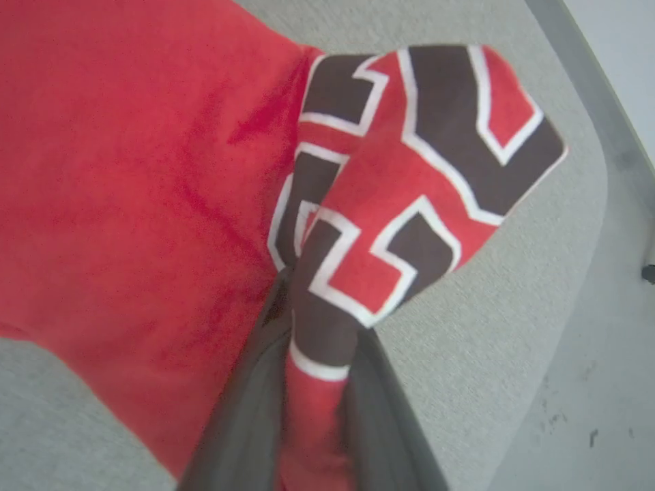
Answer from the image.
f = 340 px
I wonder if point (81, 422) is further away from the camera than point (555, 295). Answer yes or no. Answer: no
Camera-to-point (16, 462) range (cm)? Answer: ~11.2 cm
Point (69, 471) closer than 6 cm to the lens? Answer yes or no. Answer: no
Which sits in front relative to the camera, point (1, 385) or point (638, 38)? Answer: point (1, 385)
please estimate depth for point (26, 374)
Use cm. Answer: ~11.2 cm
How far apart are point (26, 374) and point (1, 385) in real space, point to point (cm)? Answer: ~0.9 cm
